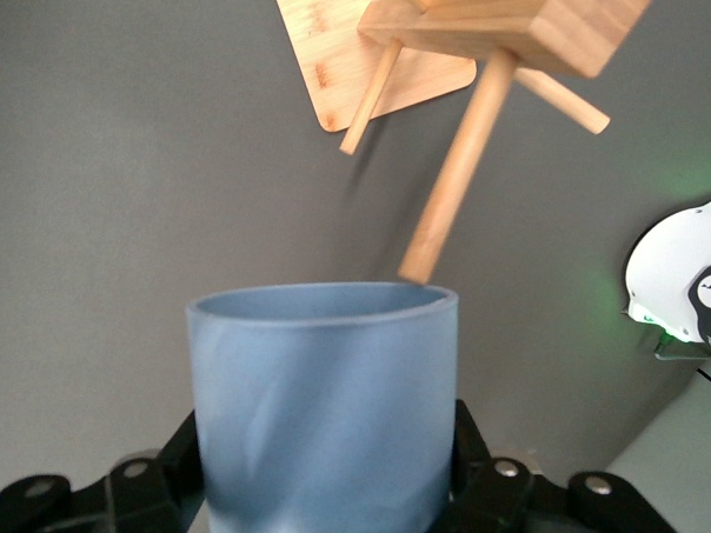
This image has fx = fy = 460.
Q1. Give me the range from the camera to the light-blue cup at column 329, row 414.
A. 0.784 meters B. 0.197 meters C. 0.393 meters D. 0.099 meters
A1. D

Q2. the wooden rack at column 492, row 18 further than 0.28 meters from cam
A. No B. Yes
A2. A

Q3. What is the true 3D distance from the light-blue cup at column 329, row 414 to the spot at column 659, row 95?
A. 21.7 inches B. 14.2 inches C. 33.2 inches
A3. A

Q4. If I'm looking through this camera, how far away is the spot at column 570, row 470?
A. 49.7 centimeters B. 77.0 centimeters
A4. B

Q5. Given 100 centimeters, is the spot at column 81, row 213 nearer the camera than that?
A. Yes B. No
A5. A

